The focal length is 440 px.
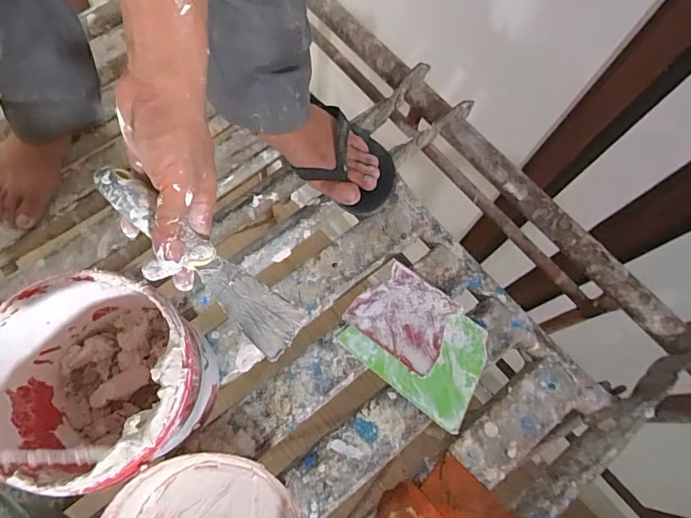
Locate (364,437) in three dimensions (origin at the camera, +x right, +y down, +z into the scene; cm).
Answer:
(2.1, 20.9, 51.4)

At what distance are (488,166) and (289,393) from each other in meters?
0.436

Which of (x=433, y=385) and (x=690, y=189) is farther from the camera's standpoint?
(x=690, y=189)

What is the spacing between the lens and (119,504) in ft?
1.382

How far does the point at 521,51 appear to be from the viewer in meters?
0.821

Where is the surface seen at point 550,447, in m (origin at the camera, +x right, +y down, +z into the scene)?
(0.240, 0.223, 0.535)

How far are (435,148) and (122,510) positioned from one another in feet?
2.208

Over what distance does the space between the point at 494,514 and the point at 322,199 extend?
1.437ft

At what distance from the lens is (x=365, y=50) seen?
732 mm

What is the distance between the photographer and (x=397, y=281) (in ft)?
1.901

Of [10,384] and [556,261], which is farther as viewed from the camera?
[556,261]

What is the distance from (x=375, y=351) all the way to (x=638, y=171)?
71.6cm

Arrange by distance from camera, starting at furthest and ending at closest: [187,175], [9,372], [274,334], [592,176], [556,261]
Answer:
1. [592,176]
2. [556,261]
3. [9,372]
4. [274,334]
5. [187,175]

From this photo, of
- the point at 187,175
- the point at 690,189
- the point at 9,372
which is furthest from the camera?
the point at 690,189

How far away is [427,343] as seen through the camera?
55.4 centimetres

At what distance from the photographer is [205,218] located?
33.0cm

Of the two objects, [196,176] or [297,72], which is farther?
[297,72]

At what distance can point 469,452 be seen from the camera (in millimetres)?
527

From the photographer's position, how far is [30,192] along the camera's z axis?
572 mm

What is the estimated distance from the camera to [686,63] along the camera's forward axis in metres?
0.725

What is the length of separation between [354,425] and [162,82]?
41.8cm

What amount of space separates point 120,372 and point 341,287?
0.946ft

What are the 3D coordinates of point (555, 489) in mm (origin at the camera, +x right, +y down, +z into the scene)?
(237, 262, 516)
